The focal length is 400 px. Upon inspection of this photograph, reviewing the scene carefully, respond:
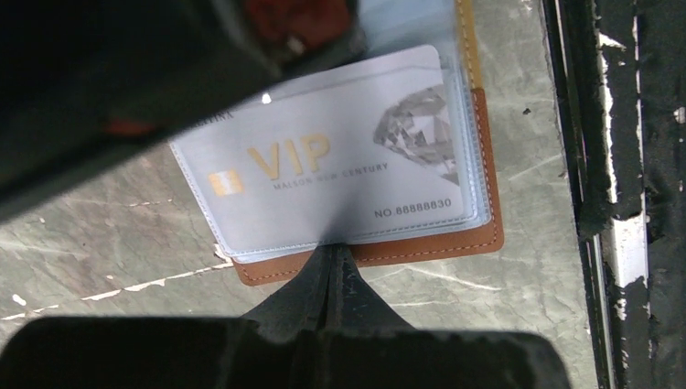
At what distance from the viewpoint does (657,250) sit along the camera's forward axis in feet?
0.432

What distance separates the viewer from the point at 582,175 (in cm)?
12.5

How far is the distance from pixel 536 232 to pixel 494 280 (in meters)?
0.025

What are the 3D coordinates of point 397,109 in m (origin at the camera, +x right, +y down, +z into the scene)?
(0.016, -0.024, 0.114)

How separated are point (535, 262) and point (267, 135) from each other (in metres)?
0.105

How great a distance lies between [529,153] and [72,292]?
0.210 m

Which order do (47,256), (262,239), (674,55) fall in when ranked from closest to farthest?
(674,55) → (262,239) → (47,256)

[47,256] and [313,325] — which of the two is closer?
[313,325]

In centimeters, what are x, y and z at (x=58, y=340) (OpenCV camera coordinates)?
(-2.4, 1.2, 3.3)

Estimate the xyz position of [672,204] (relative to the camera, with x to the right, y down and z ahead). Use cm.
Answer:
(10.6, 0.3, 12.3)

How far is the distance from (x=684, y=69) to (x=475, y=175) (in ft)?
0.203

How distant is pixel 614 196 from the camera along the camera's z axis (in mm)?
126

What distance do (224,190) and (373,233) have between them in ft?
0.174

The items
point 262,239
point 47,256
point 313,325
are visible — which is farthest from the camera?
point 47,256

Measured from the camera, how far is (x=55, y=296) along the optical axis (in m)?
0.194

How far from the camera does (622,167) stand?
121mm

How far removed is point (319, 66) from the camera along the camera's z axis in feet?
0.357

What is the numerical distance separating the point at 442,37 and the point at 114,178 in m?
0.130

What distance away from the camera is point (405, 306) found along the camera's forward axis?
162mm

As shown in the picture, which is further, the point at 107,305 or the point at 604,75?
the point at 107,305

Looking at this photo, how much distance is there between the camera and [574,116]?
11.8 centimetres

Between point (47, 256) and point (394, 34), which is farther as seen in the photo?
point (47, 256)

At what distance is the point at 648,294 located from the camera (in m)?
0.140
